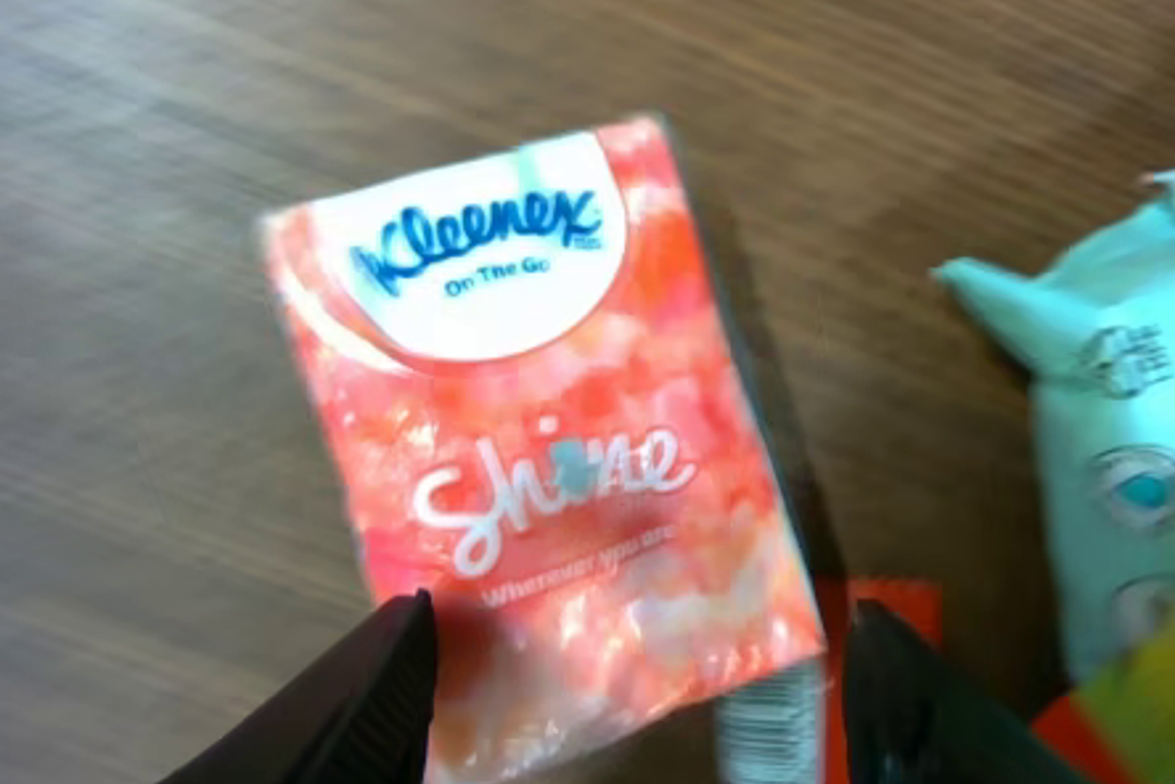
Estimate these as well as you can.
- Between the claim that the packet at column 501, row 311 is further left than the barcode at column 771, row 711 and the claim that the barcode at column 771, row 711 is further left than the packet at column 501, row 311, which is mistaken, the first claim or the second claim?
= the second claim
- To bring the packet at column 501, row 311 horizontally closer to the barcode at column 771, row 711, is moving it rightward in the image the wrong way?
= no
